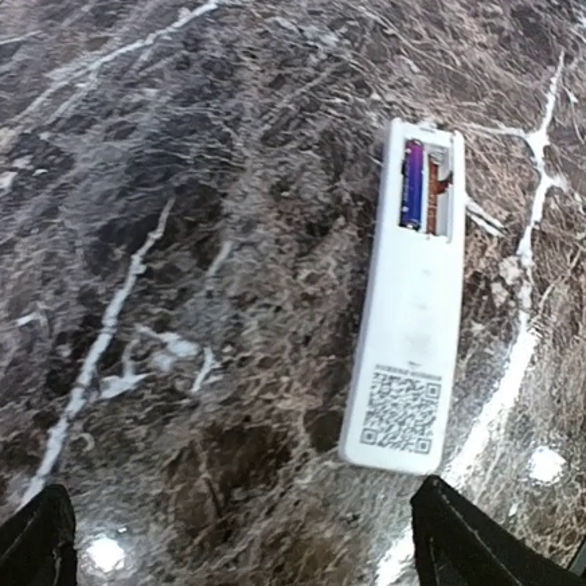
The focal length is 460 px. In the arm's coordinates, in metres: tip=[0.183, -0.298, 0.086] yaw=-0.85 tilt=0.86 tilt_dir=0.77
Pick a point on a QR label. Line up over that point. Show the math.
QR label: at (402, 403)
Where the gripper would land: (256, 492)
Gap right in the image ≈ 0.051 m
Gap up in the image ≈ 0.028 m
Image right, in the arm's axes = (cos(yaw), sin(yaw)) = (cos(-0.85), sin(-0.85)) = (0.660, -0.751)
Image up, in the arm's axes = (-sin(yaw), cos(yaw)) = (0.751, 0.660)
Move = gap right × image right + gap up × image up = 0.051 × (0.660, -0.751) + 0.028 × (0.751, 0.660) = (0.055, -0.020) m
New position = tip + move = (0.183, -0.298) + (0.055, -0.020) = (0.238, -0.318) m
Length of the move = √(0.055² + (-0.020)²) = 0.059 m
Lined up before the move (within 0.02 m)? 0.059 ≥ 0.02, so no
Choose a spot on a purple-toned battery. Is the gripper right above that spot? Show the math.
Purple-toned battery: at (414, 152)
Where the gripper would land: (256, 492)
Gap right in the image ≈ 0.074 m
Gap up in the image ≈ 0.134 m
Image right, in the arm's axes = (cos(yaw), sin(yaw)) = (cos(-0.85), sin(-0.85)) = (0.660, -0.751)
Image up, in the arm's axes = (-sin(yaw), cos(yaw)) = (0.751, 0.660)
Move = gap right × image right + gap up × image up = 0.074 × (0.660, -0.751) + 0.134 × (0.751, 0.660) = (0.149, 0.033) m
New position = tip + move = (0.183, -0.298) + (0.149, 0.033) = (0.332, -0.265) m
Length of the move = √(0.149² + 0.033²) = 0.153 m
Lined up (within 0.02 m)? 0.153 ≥ 0.02, so no
